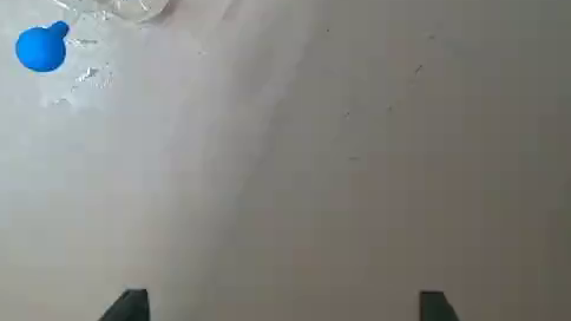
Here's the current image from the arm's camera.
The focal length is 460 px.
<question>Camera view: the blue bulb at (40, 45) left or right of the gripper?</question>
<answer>Going by the photo, left.</answer>
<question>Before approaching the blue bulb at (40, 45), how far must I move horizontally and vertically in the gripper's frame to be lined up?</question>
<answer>It's 0.199 m left and 0.100 m up in the gripper's frame.</answer>
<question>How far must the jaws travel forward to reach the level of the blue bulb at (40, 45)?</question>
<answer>0.201 m along the approach axis.</answer>
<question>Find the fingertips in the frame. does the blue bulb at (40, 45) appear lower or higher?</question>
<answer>The blue bulb at (40, 45) is higher in the frame.</answer>
